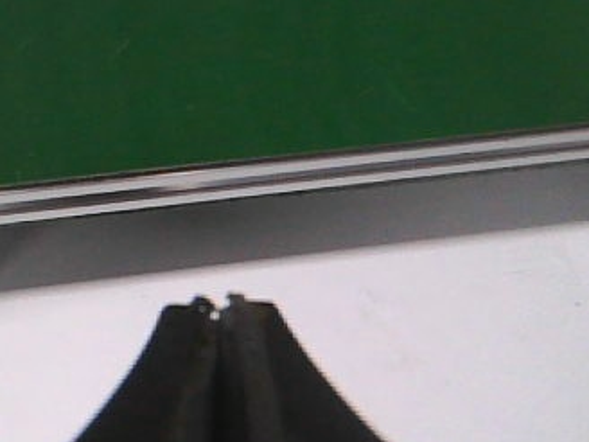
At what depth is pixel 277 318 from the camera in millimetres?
107

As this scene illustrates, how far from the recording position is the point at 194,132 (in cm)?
32.3

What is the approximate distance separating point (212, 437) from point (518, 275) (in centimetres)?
32.1

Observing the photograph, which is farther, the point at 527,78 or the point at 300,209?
the point at 300,209

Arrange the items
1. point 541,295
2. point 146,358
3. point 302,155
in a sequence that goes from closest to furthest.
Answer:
1. point 146,358
2. point 302,155
3. point 541,295

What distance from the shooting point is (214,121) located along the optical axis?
32.7 cm

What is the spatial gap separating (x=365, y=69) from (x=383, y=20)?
1.15 inches

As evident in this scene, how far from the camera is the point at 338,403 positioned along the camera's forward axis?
3.48 inches

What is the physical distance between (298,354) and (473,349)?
0.29 m

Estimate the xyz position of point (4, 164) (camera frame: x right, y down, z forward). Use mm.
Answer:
(-102, -20, 305)

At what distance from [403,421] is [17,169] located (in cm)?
17.5

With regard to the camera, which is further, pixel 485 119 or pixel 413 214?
pixel 413 214

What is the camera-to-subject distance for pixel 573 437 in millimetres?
359

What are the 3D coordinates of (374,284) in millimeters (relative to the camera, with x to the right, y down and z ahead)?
(34, 27, 384)

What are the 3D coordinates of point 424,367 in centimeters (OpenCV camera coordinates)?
(5.2, 5.8, 36.6)

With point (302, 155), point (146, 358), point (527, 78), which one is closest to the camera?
point (146, 358)

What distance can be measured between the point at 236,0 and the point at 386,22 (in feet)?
0.21

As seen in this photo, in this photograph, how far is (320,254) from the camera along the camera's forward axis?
1.276 ft

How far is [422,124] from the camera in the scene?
1.107 ft

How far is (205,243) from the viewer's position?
0.38 meters

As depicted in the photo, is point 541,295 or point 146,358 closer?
point 146,358

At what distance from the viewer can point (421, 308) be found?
1.248 feet

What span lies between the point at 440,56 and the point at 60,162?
15.7 cm
